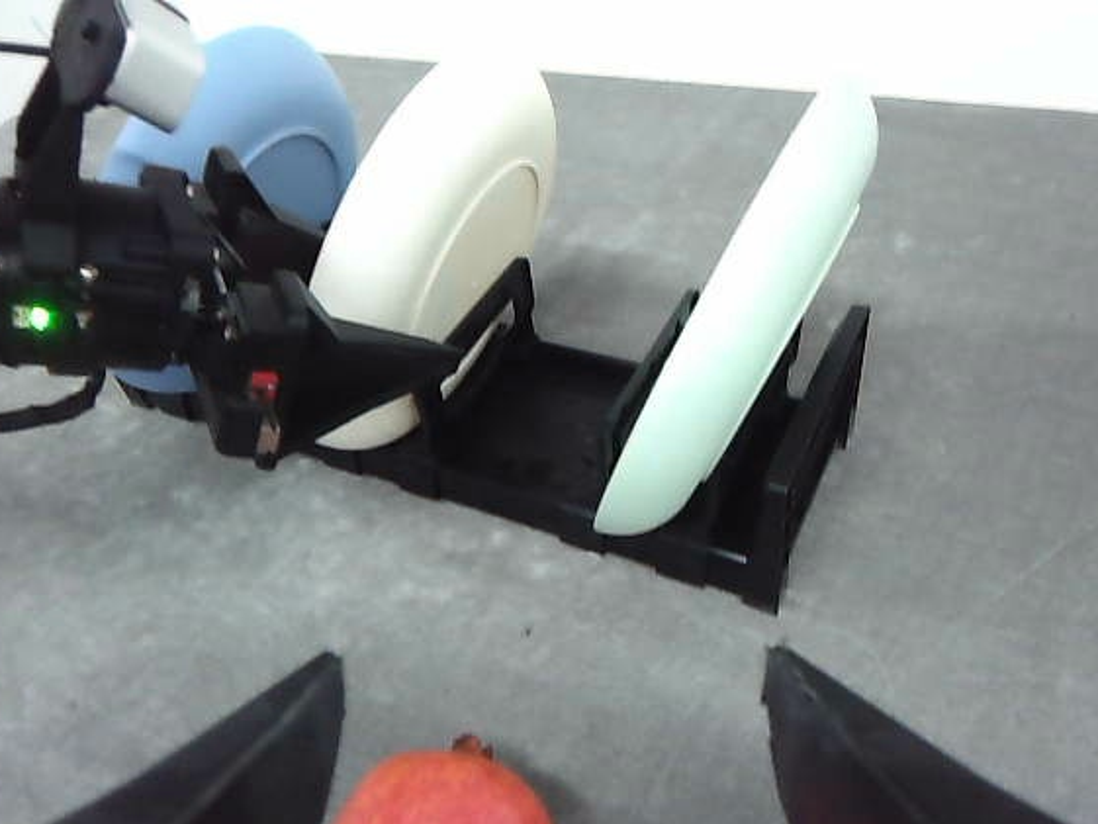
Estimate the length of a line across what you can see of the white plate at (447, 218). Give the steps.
Real span: about 11.6 cm
Edge pixels: (395, 329), (497, 62)
Span in the image = sqrt((497 - 395)^2 + (329 - 62)^2) = 286 px
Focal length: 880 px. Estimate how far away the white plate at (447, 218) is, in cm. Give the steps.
Distance from the camera = focal length * real span / span in the image = 880 * 11.6 / 286 = 35.7 cm
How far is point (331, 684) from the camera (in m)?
0.12
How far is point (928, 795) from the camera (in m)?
0.09
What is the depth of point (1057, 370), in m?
0.46
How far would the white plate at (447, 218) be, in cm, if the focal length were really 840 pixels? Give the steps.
Distance from the camera = focal length * real span / span in the image = 840 * 11.6 / 286 = 34.1 cm
